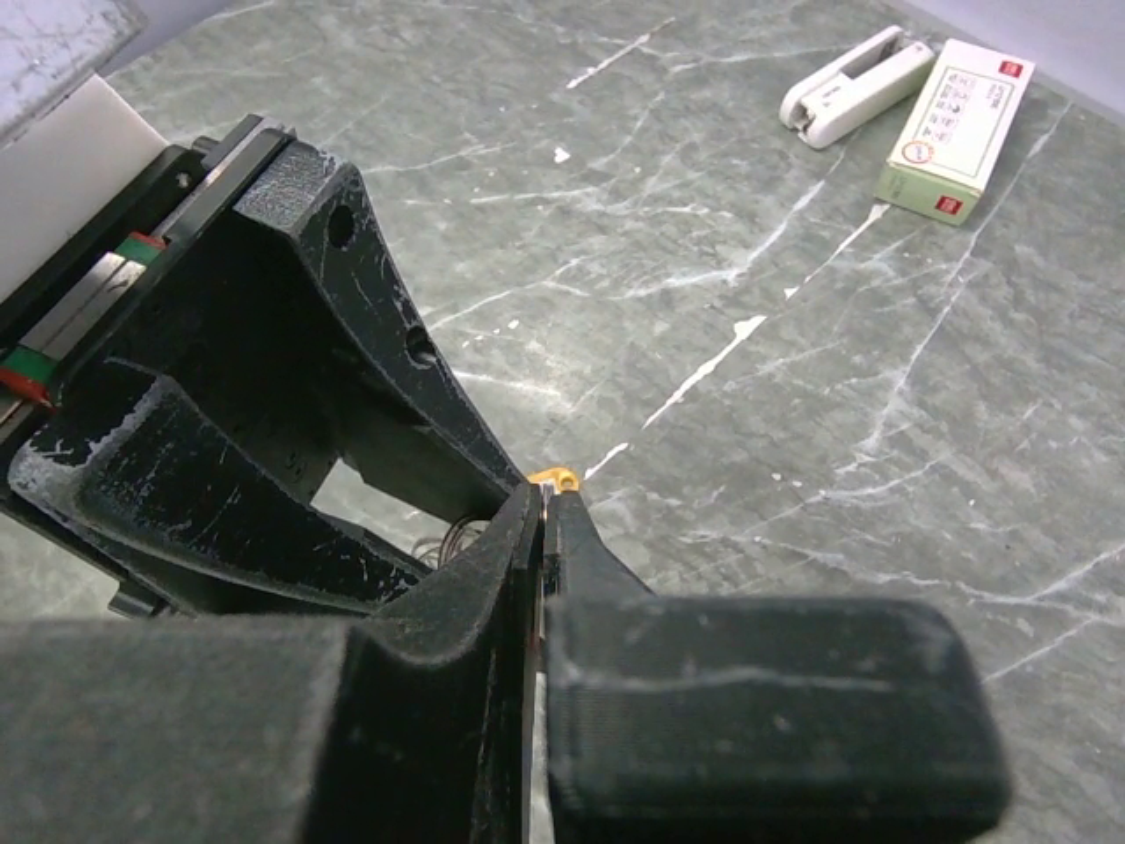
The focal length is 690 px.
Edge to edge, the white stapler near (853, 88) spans 0.043 m.
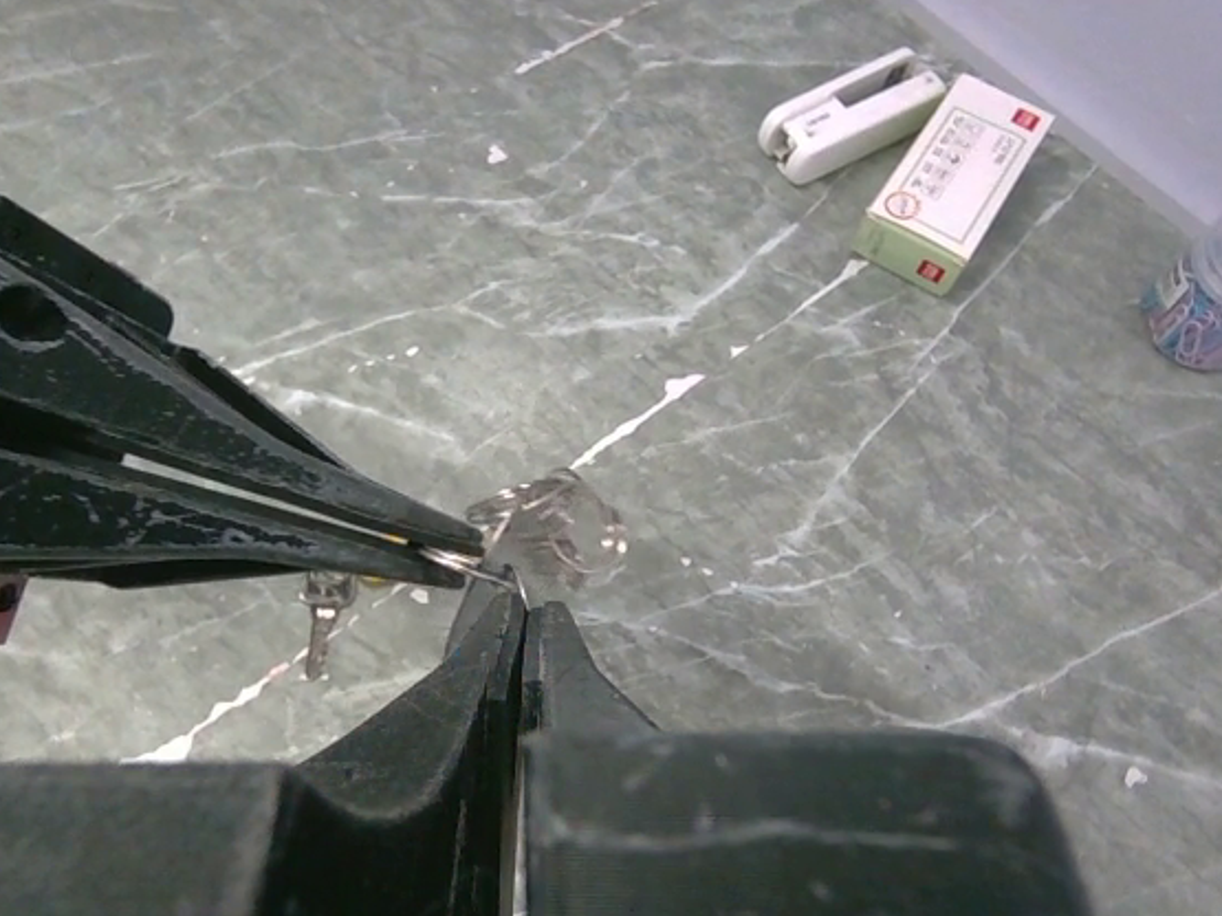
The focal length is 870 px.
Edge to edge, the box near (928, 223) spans 0.053 m.
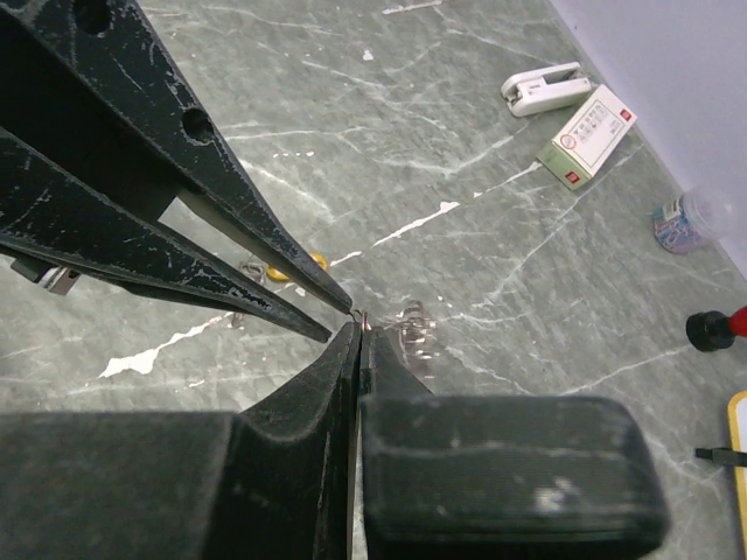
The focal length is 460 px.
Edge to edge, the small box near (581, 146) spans 0.052 m.
